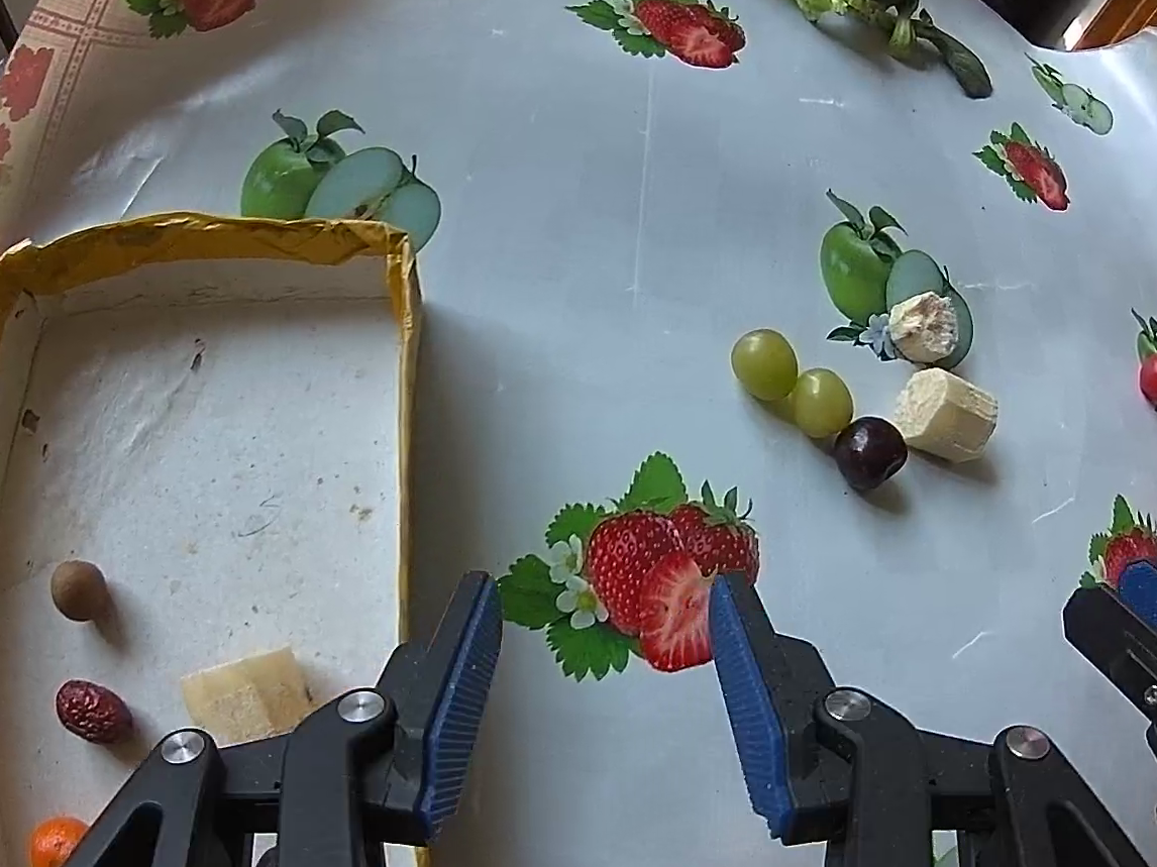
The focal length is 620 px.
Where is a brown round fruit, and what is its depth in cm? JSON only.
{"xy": [81, 595], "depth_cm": 14.4}
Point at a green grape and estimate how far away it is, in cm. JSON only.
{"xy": [760, 359], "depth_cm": 22.1}
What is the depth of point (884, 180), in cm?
27.7
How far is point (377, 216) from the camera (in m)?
0.228
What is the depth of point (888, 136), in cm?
28.9
